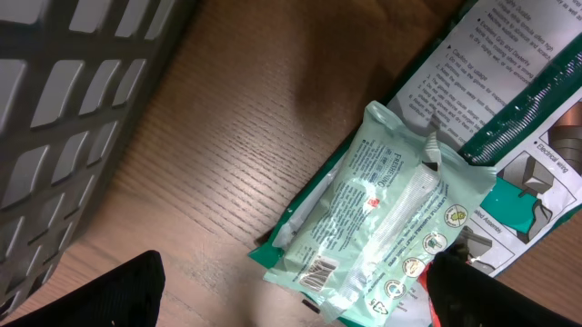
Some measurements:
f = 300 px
Find the depth of the pale green pouch at x=382, y=226. Measure in m. Format: JSON
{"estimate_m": 0.168}
If I'm looking through this camera, how far away is the big packet at x=509, y=82? Measure in m. Format: JSON
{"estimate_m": 0.159}
Looking at this photo, what's the depth of the basket at x=74, y=91? Measure in m. Format: JSON
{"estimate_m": 0.108}
Where along the depth axis is the spot at pixel x=565, y=193, counting from the camera? Measure in m. Format: JSON
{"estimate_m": 0.169}
